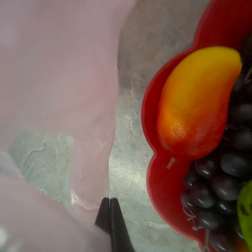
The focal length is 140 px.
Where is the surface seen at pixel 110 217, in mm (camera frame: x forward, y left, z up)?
(75, 9, -46)

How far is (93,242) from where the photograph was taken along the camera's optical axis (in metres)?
0.061

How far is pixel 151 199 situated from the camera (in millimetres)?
145

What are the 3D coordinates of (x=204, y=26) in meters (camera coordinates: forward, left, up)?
(0.112, -0.057, 0.068)

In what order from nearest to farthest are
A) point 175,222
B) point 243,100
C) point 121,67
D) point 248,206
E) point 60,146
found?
point 248,206
point 243,100
point 175,222
point 121,67
point 60,146

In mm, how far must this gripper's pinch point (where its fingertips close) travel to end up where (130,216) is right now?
147

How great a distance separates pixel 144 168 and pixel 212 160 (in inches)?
3.44

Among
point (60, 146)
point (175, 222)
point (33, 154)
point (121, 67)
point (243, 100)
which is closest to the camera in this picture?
point (243, 100)

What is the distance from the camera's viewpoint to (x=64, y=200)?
25.0 cm

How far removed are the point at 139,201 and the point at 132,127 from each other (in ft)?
0.338

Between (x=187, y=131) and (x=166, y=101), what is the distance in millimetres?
25

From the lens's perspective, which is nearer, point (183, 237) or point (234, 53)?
point (234, 53)

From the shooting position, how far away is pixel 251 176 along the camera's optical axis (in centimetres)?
11.9

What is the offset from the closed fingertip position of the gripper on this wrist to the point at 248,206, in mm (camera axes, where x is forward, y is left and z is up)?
(0, -85, 6)

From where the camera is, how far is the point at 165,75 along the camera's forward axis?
12.3 centimetres

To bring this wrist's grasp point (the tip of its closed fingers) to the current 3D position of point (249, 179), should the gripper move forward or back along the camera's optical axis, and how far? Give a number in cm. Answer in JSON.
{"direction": "forward", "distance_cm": 2.6}

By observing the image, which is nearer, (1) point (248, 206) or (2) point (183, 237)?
(1) point (248, 206)

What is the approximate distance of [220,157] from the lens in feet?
0.421

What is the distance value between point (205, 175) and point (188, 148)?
0.041 meters

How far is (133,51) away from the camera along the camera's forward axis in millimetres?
175

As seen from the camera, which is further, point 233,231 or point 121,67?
point 121,67

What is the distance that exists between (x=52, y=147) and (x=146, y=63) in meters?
0.197

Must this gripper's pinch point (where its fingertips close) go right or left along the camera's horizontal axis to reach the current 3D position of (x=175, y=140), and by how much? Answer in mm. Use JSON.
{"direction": "right", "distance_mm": 48}

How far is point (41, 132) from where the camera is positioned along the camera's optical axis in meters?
0.239

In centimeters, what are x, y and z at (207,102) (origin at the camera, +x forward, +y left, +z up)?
(9.9, -5.2, 1.4)

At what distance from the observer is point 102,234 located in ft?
0.214

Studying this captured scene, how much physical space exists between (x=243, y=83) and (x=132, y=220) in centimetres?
20.7
